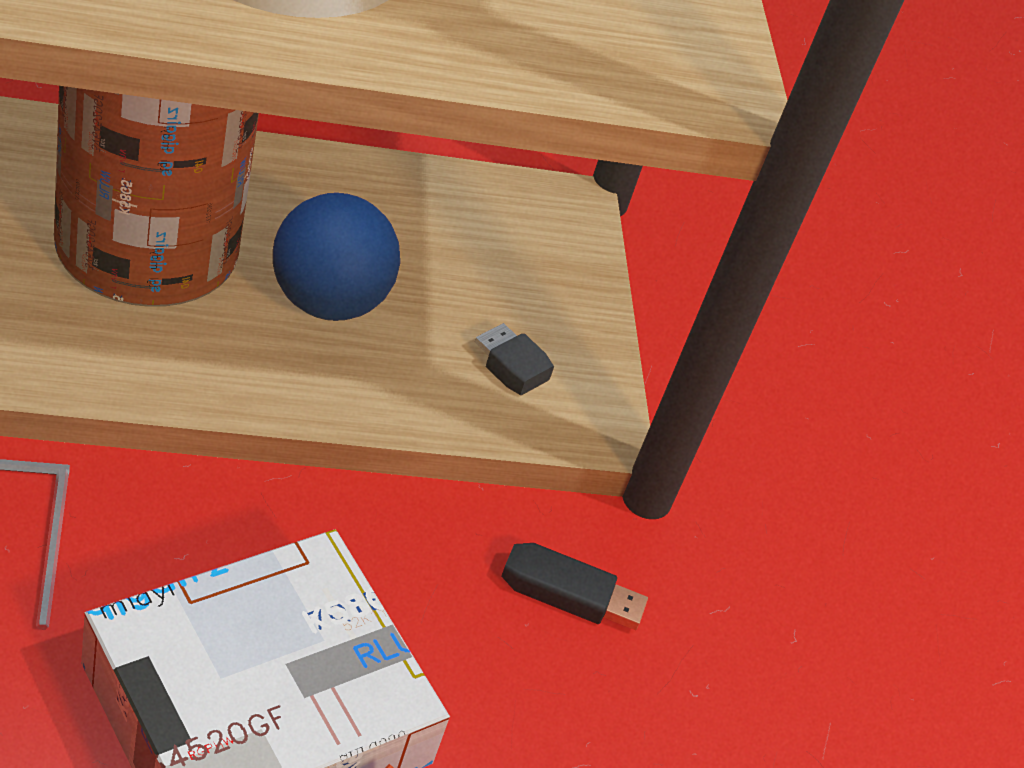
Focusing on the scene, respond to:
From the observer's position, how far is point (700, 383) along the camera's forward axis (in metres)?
0.560

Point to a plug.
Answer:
(515, 359)

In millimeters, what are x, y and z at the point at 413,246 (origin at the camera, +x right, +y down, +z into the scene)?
(-38, -53, 660)

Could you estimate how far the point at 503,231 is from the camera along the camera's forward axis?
2.223ft

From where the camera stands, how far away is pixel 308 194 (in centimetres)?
66.7

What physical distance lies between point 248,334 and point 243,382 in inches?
0.92

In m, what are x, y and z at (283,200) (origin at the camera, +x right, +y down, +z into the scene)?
(-0.088, -0.071, 0.662)

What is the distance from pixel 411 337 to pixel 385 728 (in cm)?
17.5

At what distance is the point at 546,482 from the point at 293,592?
0.393 feet

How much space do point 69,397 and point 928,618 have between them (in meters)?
0.308

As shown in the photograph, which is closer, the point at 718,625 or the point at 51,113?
the point at 718,625

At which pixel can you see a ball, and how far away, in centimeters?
(336, 256), 59.1 centimeters

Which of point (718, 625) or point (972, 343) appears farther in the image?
point (972, 343)

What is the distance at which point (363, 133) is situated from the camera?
72.0cm

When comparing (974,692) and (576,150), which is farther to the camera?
(974,692)

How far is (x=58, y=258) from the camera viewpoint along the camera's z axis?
24.22 inches

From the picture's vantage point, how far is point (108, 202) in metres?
0.570

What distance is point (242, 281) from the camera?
24.71 inches

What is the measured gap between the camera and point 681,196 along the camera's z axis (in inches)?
29.08
